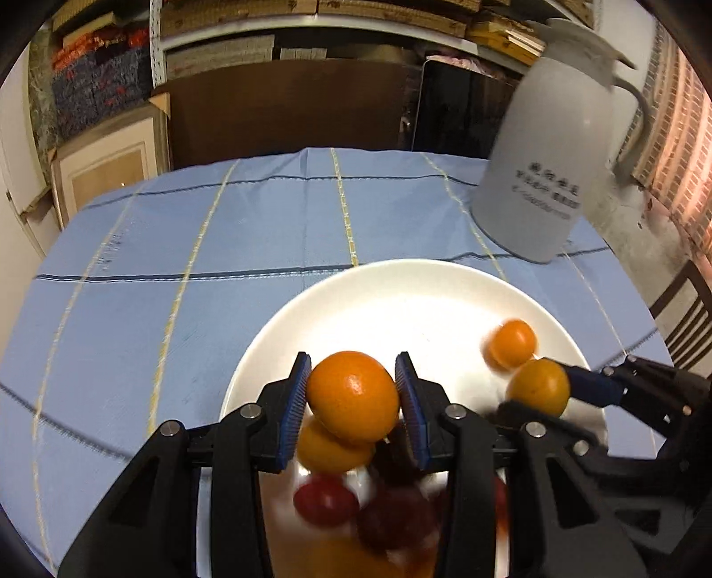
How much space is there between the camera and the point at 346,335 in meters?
0.18

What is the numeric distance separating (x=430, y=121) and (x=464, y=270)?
902 millimetres

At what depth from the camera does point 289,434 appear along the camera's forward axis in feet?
0.25

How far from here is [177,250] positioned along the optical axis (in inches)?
9.41

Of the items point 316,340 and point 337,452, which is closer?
point 337,452

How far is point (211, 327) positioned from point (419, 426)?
174 mm

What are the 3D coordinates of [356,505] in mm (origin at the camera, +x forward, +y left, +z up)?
(99, -2, -99)

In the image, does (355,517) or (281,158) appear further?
(281,158)

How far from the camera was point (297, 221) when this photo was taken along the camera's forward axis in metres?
0.28

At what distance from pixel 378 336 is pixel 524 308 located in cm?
12.2

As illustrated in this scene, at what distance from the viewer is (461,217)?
1.037ft

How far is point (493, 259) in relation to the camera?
274 mm

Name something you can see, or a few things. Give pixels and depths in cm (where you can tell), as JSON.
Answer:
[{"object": "white plate", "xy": [401, 289], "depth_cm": 19.9}, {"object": "red fruit", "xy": [324, 499], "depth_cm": 9.7}, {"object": "white thermos jug", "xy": [548, 177], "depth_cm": 20.7}, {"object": "blue checked tablecloth", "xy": [201, 249], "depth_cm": 24.2}, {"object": "chair", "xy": [693, 275]}]

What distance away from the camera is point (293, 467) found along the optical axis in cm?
12.6

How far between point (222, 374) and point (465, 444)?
16.1 cm

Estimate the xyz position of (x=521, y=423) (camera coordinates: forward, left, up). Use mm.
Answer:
(97, -77, -60)

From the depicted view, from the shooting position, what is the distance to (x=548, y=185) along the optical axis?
0.21m

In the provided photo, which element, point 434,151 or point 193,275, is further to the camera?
point 434,151
